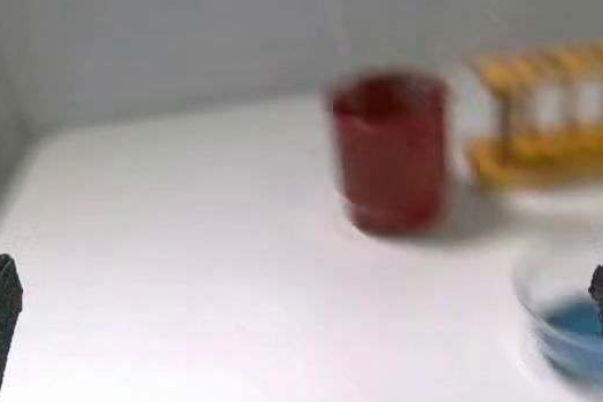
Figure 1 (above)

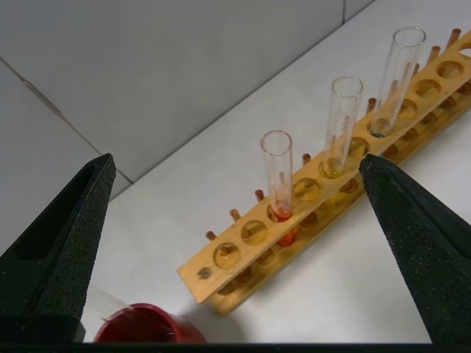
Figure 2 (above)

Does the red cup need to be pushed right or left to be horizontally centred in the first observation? Left.
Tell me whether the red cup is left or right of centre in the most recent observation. Left.
